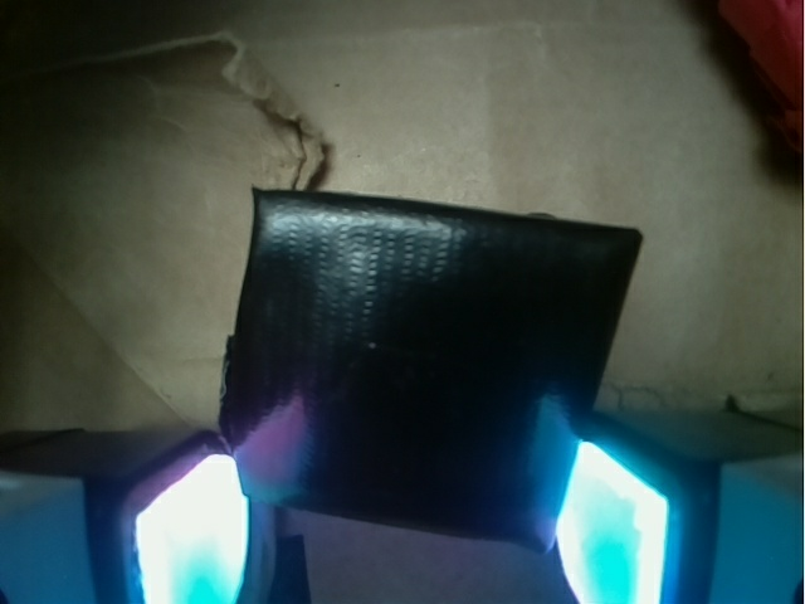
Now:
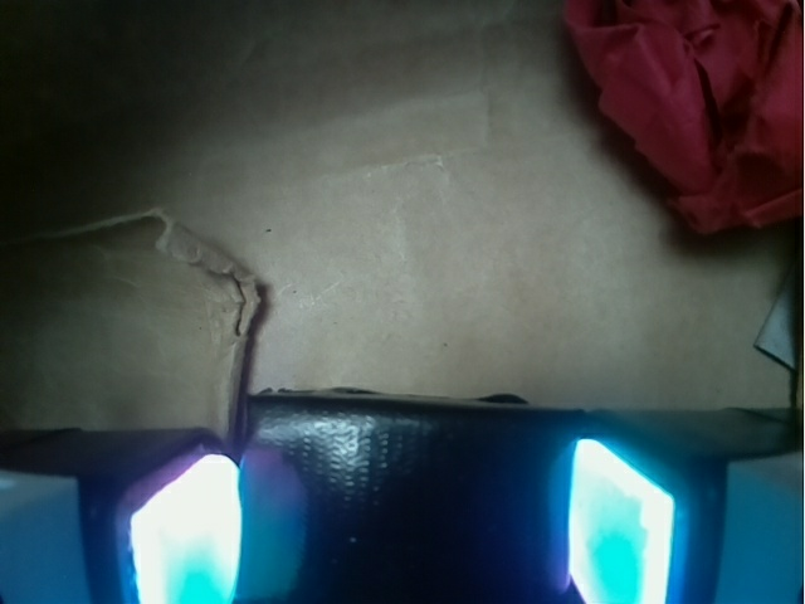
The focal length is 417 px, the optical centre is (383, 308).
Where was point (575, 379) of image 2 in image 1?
[644, 286]
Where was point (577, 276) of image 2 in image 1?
[666, 180]
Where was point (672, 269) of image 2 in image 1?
[759, 190]
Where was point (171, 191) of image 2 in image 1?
[231, 30]
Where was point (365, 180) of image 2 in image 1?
[451, 41]
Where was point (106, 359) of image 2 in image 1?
[147, 207]
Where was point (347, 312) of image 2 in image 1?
[414, 185]
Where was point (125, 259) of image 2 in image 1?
[174, 101]
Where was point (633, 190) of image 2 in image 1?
[735, 101]
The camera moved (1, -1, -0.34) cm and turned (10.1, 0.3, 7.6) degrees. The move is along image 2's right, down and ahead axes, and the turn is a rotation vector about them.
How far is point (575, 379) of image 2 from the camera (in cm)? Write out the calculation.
In image 1: (644, 286)
Lens distortion: small
Without the rotation = (644, 286) rotated by (-10.1, -0.3, -7.6) degrees = (640, 325)
Shift in x = 640 - 575 = 65 px
Pixels from centre = 640 - 383 = 257 px
Depth = (focal length * move right - pixels from centre * move ahead) / shift = (417 * 1 - 257 * (-0.34)) / 65 = (417 - (-87.38)) / 65 = 504.38 / 65 = 7.8 cm
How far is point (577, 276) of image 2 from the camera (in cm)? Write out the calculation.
In image 1: (666, 180)
Lens distortion: too large to triangulate
Depth by eye: about 7.6 cm
